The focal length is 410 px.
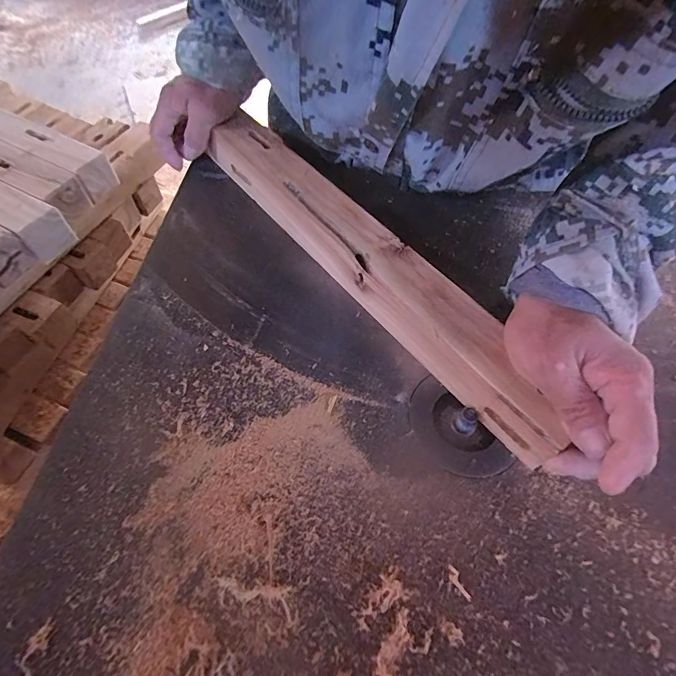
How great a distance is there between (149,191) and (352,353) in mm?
504

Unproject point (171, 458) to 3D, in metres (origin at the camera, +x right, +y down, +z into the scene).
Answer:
(-0.124, 0.090, 0.306)

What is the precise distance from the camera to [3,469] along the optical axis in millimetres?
529

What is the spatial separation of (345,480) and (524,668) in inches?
5.96

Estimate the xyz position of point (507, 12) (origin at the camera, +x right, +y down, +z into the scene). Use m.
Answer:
(0.088, -0.169, 0.213)

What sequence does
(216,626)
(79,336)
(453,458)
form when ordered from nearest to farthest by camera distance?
1. (216,626)
2. (453,458)
3. (79,336)

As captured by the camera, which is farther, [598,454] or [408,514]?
[408,514]

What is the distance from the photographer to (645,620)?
0.26m

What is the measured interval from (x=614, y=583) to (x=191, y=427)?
31.4cm

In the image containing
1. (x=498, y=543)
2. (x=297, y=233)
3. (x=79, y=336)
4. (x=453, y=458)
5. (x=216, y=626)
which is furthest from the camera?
(x=79, y=336)

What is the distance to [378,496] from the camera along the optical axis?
0.29 m

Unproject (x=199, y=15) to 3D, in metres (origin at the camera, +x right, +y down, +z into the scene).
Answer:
(-0.134, -0.311, 0.397)

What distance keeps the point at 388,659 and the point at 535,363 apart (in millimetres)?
201

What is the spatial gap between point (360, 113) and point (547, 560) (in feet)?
1.12

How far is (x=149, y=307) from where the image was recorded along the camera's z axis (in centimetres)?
38.0

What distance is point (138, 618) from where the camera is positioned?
25.3cm

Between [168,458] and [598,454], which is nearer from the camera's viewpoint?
[598,454]

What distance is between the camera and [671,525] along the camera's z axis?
11.48 inches

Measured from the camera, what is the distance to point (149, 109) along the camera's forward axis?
2090 millimetres

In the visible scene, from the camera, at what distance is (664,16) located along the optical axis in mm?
184

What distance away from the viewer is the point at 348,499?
29.4 cm

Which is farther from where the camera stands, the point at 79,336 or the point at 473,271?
the point at 79,336

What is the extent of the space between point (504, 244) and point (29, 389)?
2.044 feet
